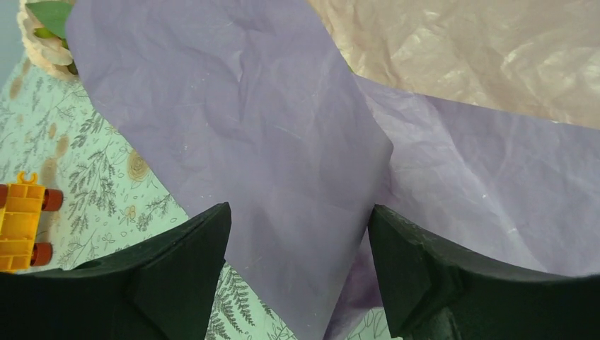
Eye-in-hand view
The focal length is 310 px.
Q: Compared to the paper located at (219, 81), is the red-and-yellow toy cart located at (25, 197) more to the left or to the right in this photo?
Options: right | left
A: left
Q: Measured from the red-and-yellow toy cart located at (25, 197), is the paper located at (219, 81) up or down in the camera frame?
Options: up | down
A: up
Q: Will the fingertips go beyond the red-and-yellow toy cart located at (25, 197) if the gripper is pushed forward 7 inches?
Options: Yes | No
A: Yes
